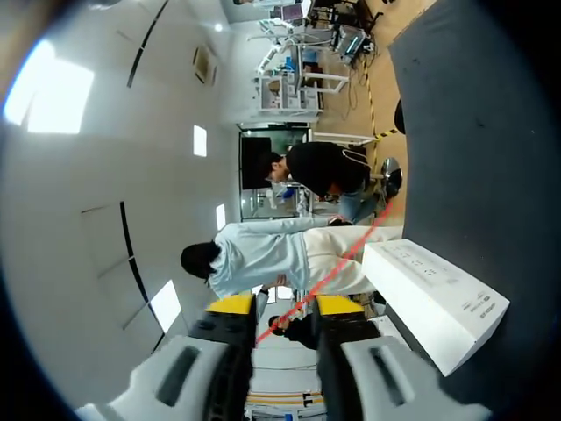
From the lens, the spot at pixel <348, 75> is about 2.05 meters away.
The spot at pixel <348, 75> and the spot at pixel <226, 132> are 3.77 meters apart.
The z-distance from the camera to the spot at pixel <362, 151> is 1.98 meters.
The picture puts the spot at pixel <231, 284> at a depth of 0.82 meters.
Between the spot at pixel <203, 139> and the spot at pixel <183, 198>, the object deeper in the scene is the spot at pixel <203, 139>.
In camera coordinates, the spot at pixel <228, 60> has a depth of 3.48 meters.
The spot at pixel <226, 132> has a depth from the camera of 4.74 meters.
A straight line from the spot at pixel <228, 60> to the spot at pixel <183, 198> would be 3.94 meters long.
